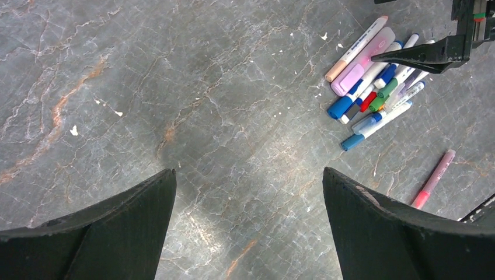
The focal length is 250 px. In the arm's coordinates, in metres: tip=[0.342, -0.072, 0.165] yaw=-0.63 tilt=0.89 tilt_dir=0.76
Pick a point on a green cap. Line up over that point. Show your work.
Green cap: at (384, 93)
Spot straight below the gripper: (222, 155)
Offset right in the picture ~ 0.214 m
Offset up in the picture ~ 0.078 m
Picture right, in the arm's axes = (cos(yaw), sin(yaw)) = (cos(-0.63), sin(-0.63)) = (0.808, -0.589)
Picture up, in the arm's axes = (-sin(yaw), cos(yaw)) = (0.589, 0.808)
Move = offset right * picture right + offset up * picture up = 0.214 * (0.808, -0.589) + 0.078 * (0.589, 0.808) = (0.219, -0.063) m
Target = tip + move = (0.342, -0.072) + (0.219, -0.063) = (0.561, -0.135) m
Distance to move = sqrt(0.219**2 + (-0.063)**2) = 0.228 m
Lined up already (within 0.02 m)? 0.228 >= 0.02, so no
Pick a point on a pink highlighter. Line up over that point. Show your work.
Pink highlighter: at (342, 84)
Spot straight below the gripper: (222, 155)
Offset right in the picture ~ 0.152 m
Offset up in the picture ~ 0.087 m
Picture right, in the arm's axes = (cos(yaw), sin(yaw)) = (cos(-0.63), sin(-0.63)) = (0.808, -0.589)
Picture up, in the arm's axes = (-sin(yaw), cos(yaw)) = (0.589, 0.808)
Move = offset right * picture right + offset up * picture up = 0.152 * (0.808, -0.589) + 0.087 * (0.589, 0.808) = (0.174, -0.019) m
Target = tip + move = (0.342, -0.072) + (0.174, -0.019) = (0.516, -0.091) m
Distance to move = sqrt(0.174**2 + (-0.019)**2) = 0.175 m
Lined up already (within 0.02 m)? 0.175 >= 0.02, so no
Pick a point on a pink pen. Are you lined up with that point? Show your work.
Pink pen: at (423, 195)
Spot straight below the gripper: (222, 155)
Offset right in the picture ~ 0.293 m
Offset up in the picture ~ -0.067 m
Picture right, in the arm's axes = (cos(yaw), sin(yaw)) = (cos(-0.63), sin(-0.63)) = (0.808, -0.589)
Picture up, in the arm's axes = (-sin(yaw), cos(yaw)) = (0.589, 0.808)
Move = offset right * picture right + offset up * picture up = 0.293 * (0.808, -0.589) + (-0.067) * (0.589, 0.808) = (0.197, -0.227) m
Target = tip + move = (0.342, -0.072) + (0.197, -0.227) = (0.539, -0.299) m
Distance to move = sqrt(0.197**2 + (-0.227)**2) = 0.301 m
Lined up (within 0.02 m)? 0.301 >= 0.02, so no
